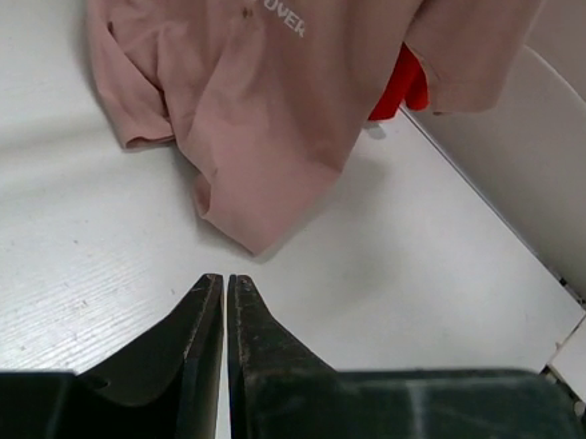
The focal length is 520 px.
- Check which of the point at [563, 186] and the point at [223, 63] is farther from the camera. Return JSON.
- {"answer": "point at [563, 186]"}
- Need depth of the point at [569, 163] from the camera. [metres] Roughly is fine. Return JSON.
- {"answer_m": 0.67}
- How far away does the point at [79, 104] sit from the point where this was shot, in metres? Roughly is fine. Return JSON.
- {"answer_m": 0.46}
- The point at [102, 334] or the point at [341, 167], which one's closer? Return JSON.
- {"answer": "point at [102, 334]"}
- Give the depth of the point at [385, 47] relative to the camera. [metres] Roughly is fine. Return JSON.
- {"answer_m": 0.47}
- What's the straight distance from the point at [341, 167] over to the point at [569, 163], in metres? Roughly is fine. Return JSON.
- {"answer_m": 0.33}
